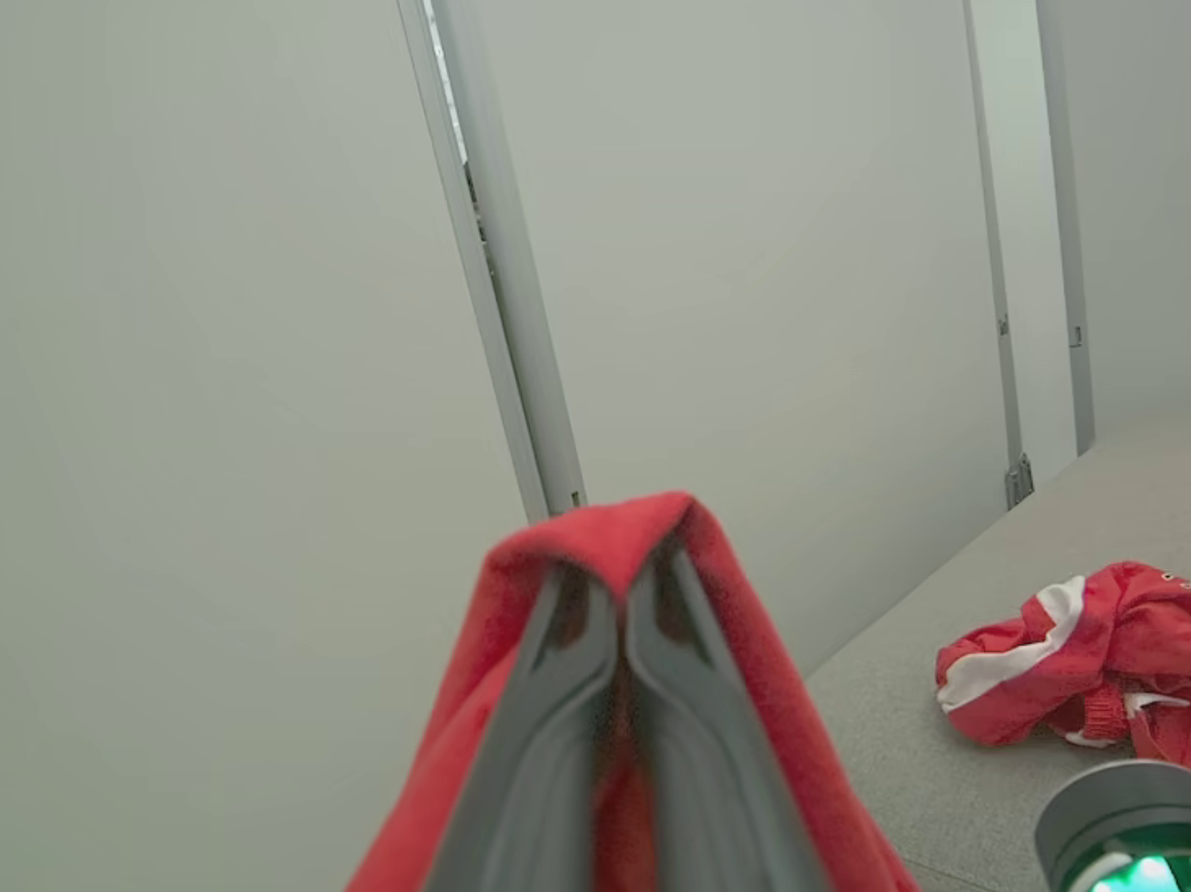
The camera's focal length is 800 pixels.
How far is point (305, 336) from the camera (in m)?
0.598
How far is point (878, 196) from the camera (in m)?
1.155
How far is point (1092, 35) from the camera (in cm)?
119.4
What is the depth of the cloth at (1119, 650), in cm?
47.3
